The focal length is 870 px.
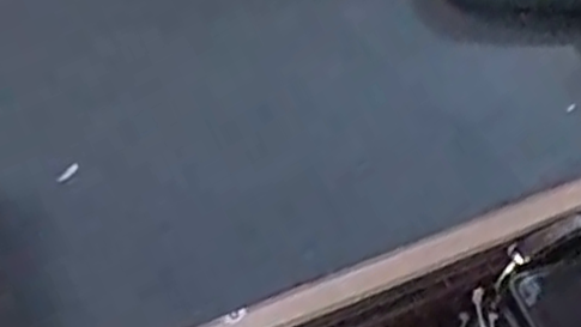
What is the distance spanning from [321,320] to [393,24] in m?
0.250

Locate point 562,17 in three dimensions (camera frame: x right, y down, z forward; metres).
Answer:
(0.198, -0.107, 0.613)

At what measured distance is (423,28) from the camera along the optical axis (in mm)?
603

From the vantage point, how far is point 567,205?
1.587 feet

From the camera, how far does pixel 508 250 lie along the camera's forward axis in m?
0.475

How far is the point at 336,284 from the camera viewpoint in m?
0.436

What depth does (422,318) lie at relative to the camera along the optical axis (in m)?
0.475

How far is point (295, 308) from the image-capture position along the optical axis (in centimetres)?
43.0

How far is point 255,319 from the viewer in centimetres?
42.2

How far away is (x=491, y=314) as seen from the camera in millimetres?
474

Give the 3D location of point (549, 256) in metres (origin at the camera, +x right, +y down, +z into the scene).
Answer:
(0.143, 0.052, 0.474)

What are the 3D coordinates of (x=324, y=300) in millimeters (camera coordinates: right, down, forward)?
(17, 67, 436)

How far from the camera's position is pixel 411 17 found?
0.613 meters
